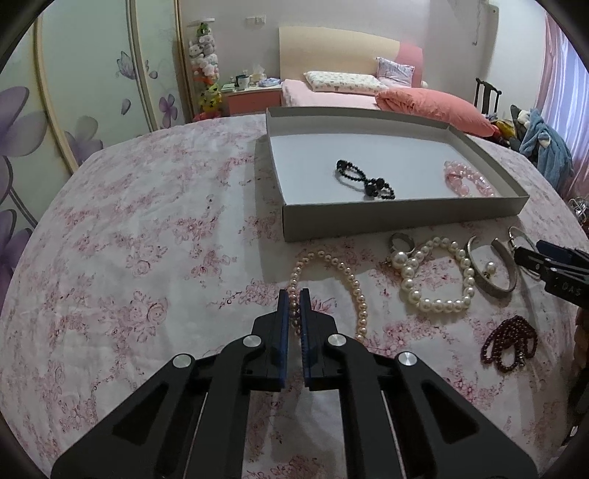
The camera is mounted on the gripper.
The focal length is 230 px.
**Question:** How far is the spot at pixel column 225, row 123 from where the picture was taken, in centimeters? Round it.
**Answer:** 32 centimetres.

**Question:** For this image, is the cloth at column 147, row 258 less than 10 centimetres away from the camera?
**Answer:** Nope.

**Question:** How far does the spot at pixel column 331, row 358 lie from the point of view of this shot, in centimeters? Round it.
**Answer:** 7 centimetres.

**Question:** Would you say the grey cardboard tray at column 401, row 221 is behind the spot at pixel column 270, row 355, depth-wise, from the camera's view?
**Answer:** Yep.

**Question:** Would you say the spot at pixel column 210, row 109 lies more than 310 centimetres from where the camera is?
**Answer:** Nope.

